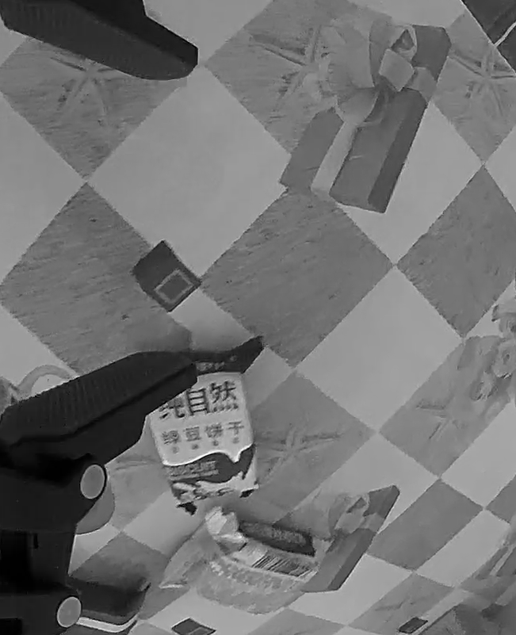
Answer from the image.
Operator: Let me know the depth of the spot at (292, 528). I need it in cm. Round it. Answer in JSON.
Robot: {"value_cm": 26}
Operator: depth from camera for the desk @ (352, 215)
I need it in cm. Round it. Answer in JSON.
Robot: {"value_cm": 21}
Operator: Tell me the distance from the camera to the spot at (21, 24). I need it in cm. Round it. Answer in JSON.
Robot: {"value_cm": 7}
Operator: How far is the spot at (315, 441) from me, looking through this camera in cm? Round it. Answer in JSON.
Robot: {"value_cm": 24}
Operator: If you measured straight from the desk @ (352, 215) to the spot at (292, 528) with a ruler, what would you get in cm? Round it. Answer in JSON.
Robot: {"value_cm": 18}
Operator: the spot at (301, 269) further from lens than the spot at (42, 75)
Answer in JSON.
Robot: {"value": true}
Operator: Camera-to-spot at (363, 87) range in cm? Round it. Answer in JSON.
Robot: {"value_cm": 19}
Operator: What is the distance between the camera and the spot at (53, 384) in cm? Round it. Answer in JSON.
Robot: {"value_cm": 21}
